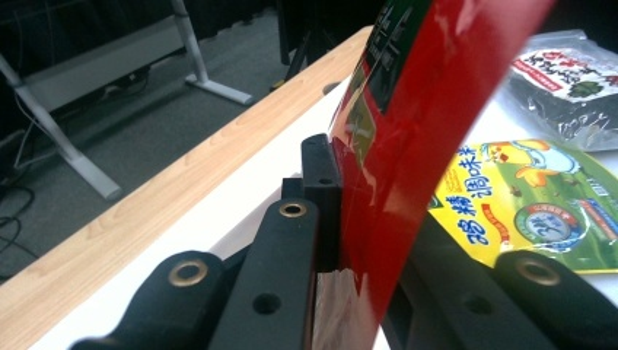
Prompt: Say the depth of the red packet at 414,139.
Response: 5.3cm, roughly.

Prompt: Say the depth of the surface at 107,267.
Response: 28.2cm, roughly.

Prompt: Say the depth of the surface at 194,53.
Response: 167.7cm, roughly.

Prompt: Say the depth of the surface at 360,295.
Response: 7.0cm, roughly.

Prompt: Say the depth of the surface at 226,59.
Response: 201.1cm, roughly.

Prompt: Say the depth of the surface at 111,292.
Response: 24.4cm, roughly.

Prompt: Is the surface at 64,248 more than 70cm from where the picture was taken?
Response: No

